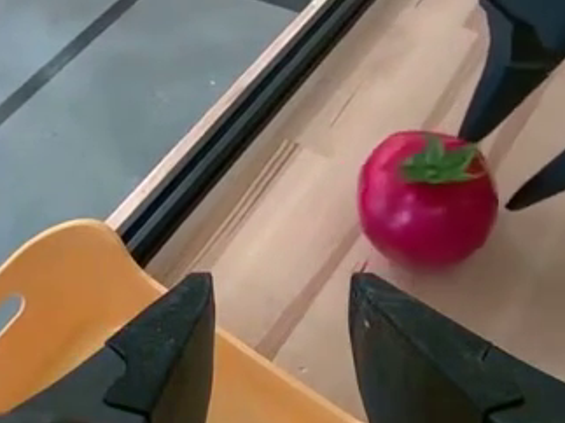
Query: How wide is the red fruit, for grasping purposes?
Result: 6.4 centimetres or so.
Query: How far off is the red fruit from whoever took this picture?
Result: Roughly 25.9 centimetres from the viewpoint.
